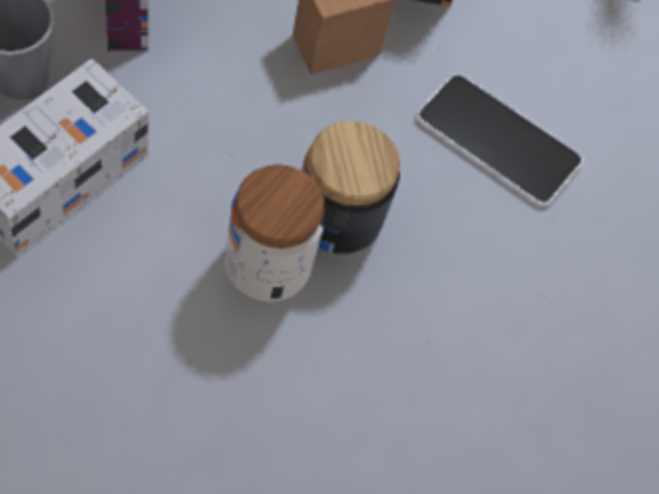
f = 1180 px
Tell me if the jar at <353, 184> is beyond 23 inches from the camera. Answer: yes
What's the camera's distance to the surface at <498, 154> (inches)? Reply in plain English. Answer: The distance between the lens and the surface at <498, 154> is 43.2 inches.
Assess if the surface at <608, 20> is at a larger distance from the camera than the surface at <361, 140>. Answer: yes
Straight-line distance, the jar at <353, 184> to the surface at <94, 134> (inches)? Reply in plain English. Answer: The 3D distance between the jar at <353, 184> and the surface at <94, 134> comes to 8.7 inches.
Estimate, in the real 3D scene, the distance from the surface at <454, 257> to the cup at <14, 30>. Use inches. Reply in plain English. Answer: The real-world distance between the surface at <454, 257> and the cup at <14, 30> is approximately 17.6 inches.
